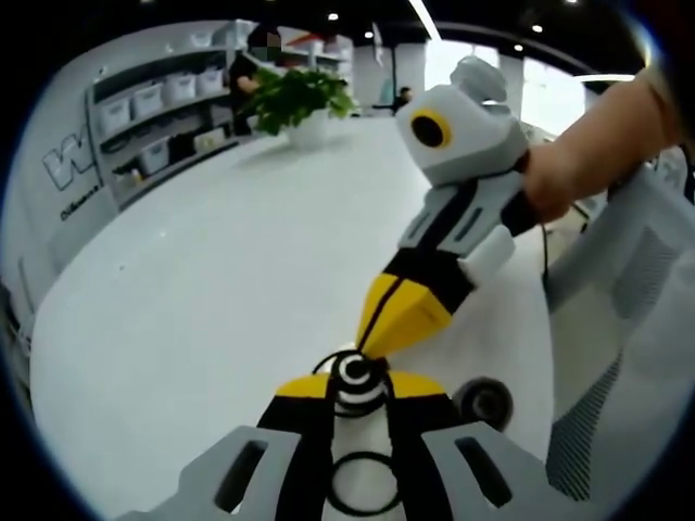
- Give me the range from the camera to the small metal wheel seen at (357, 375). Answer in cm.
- The small metal wheel seen at (357, 375) has a depth from the camera of 12.1 centimeters.
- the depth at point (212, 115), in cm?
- Point (212, 115) lies at roughly 183.2 centimeters from the camera.
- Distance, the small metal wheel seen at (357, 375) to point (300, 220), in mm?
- Straight-line distance, the small metal wheel seen at (357, 375) to point (300, 220): 232 millimeters.
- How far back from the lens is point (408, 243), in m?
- Point (408, 243) is at a depth of 0.145 meters.
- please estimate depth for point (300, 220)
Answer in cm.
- Point (300, 220) is at a depth of 30.2 centimeters.
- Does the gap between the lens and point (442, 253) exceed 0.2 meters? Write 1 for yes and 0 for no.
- 0
